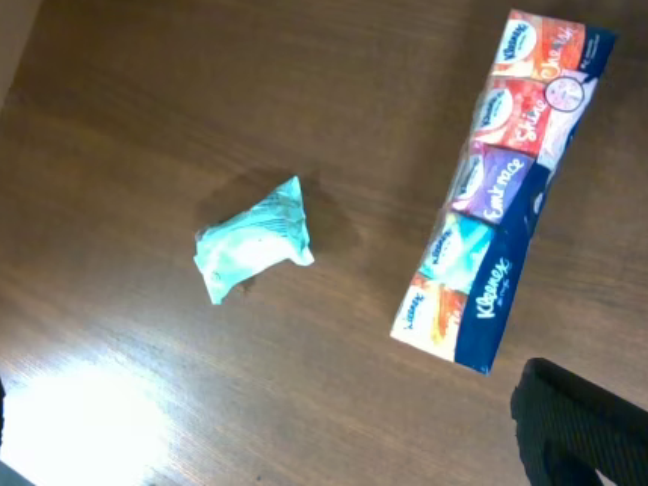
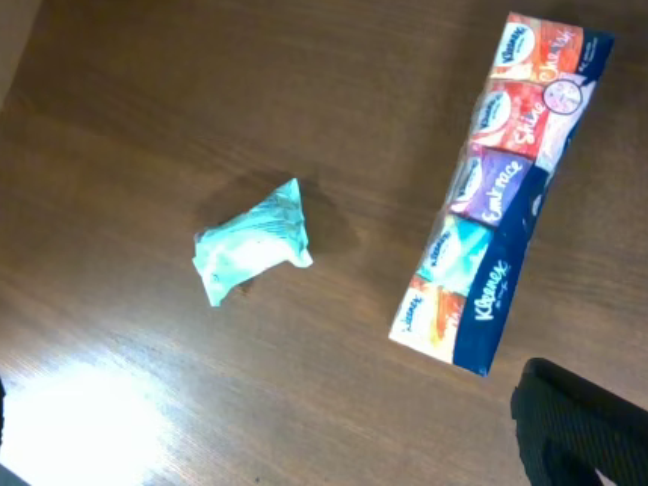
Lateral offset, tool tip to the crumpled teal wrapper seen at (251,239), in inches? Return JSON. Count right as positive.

{"right_in": -0.9}

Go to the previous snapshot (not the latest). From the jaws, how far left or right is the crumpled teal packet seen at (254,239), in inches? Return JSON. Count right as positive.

{"right_in": -0.8}

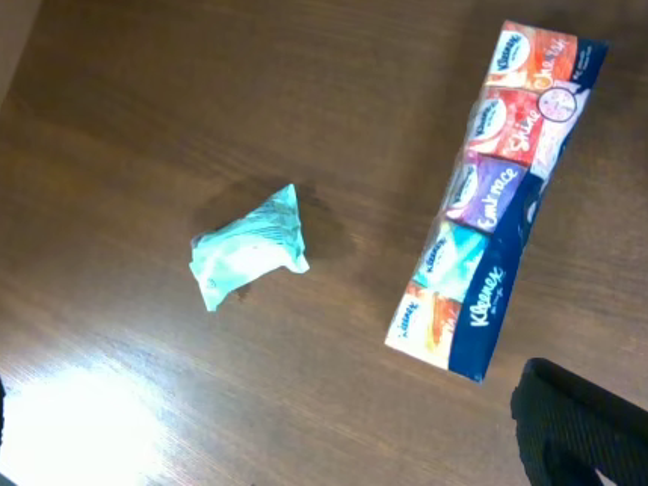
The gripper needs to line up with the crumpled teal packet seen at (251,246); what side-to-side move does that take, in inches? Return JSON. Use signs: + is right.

{"right_in": -0.9}

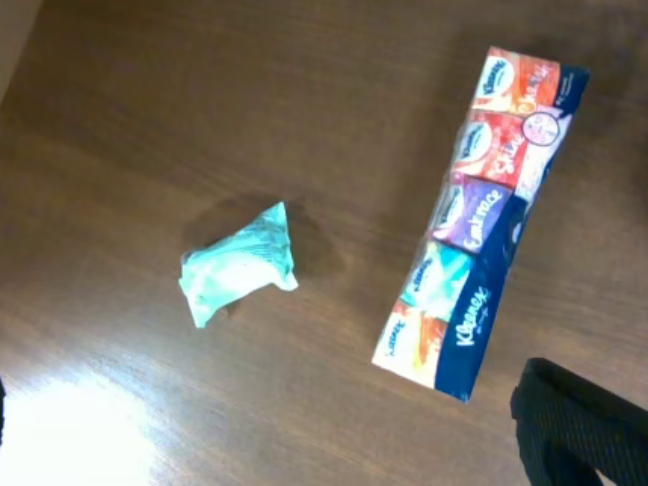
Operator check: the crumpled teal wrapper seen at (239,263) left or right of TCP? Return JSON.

{"estimate": "left"}

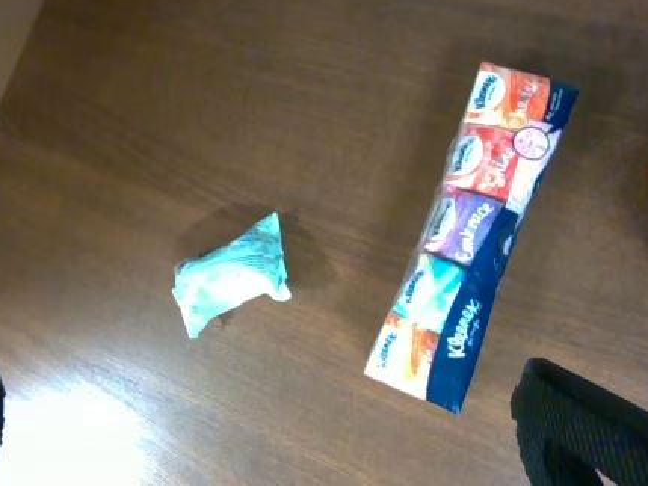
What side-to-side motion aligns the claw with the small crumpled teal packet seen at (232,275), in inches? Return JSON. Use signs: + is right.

{"right_in": -1.6}

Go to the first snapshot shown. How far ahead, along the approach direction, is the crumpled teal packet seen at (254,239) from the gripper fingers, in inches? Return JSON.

{"estimate_in": 12.0}

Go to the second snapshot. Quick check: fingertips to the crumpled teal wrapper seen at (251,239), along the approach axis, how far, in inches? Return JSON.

{"estimate_in": 12.0}

